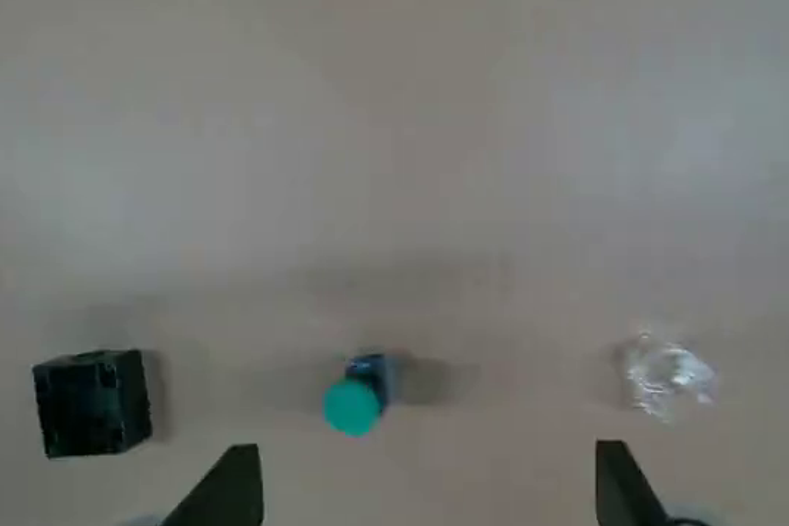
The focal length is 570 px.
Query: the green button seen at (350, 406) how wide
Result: I'd estimate 3.8 centimetres.
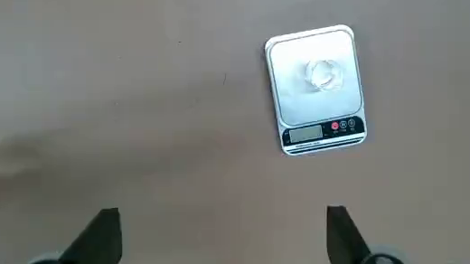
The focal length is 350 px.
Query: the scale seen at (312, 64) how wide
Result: I'd estimate 14.2 centimetres.
